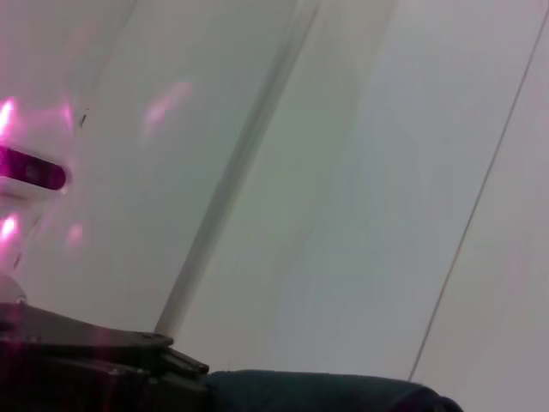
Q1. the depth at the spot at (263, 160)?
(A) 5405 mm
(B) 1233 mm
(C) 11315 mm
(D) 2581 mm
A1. (B)

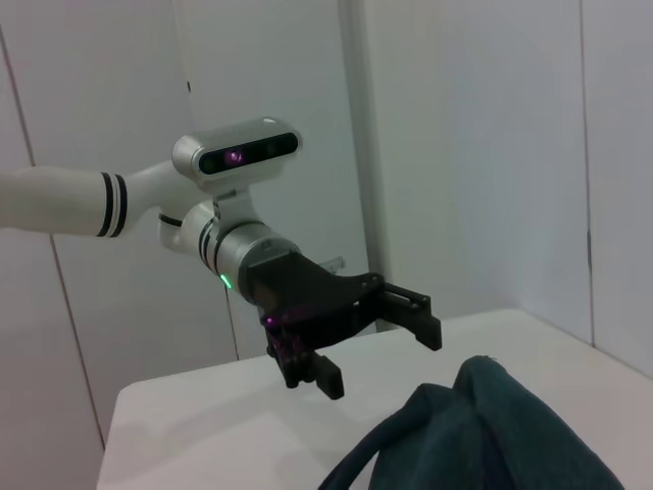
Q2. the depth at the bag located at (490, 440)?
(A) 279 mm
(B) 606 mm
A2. (A)

